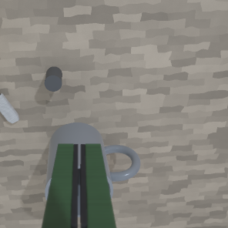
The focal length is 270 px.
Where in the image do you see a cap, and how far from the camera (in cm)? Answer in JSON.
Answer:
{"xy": [53, 79], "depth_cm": 26.7}

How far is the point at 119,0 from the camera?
0.268 metres

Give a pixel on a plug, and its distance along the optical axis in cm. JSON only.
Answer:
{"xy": [3, 105], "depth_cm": 29.4}

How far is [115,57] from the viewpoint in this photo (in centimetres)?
29.6

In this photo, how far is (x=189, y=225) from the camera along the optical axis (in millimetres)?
454

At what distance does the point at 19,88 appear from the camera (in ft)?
0.967

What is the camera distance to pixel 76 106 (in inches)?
12.52
